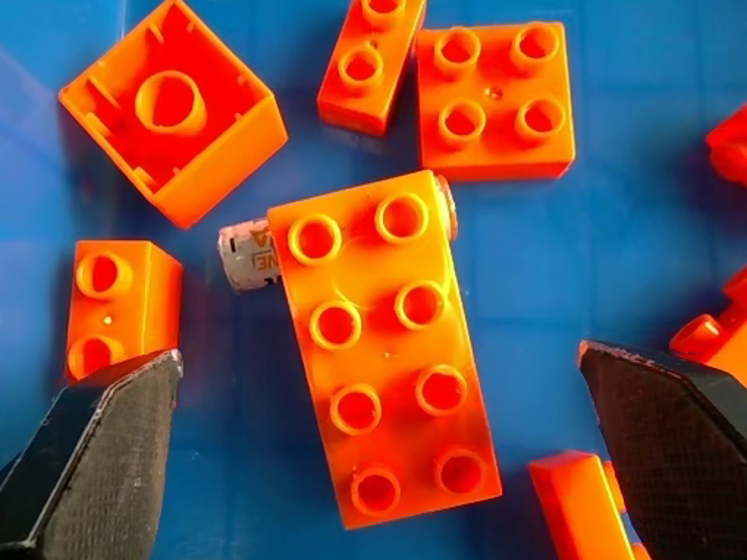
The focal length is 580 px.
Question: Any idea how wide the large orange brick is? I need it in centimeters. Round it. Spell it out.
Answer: Three centimetres.

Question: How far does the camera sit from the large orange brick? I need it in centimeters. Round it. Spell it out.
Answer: Ten centimetres.

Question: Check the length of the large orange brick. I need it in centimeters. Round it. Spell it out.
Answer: Six centimetres.

